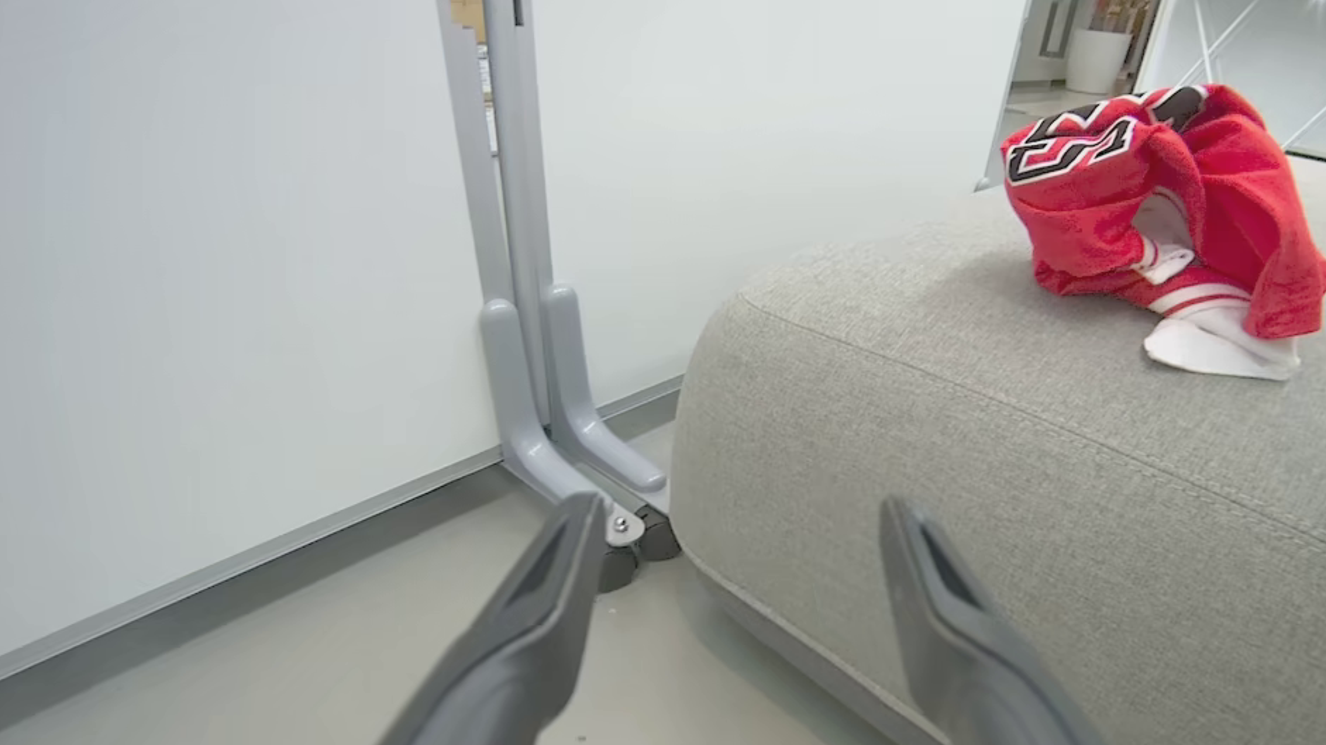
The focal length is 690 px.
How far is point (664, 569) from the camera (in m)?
0.709
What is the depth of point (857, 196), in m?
1.029
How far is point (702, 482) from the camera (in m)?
0.518
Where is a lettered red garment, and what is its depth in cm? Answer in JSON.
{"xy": [1175, 147], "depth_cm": 32.4}
